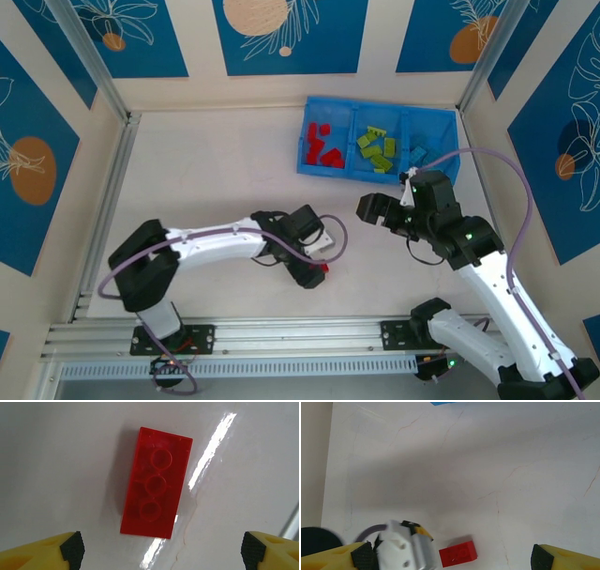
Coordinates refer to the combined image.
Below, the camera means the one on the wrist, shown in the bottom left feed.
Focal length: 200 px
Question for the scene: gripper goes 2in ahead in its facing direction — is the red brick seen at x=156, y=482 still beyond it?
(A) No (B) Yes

(A) No

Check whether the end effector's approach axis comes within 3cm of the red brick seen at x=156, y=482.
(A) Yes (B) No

(A) Yes

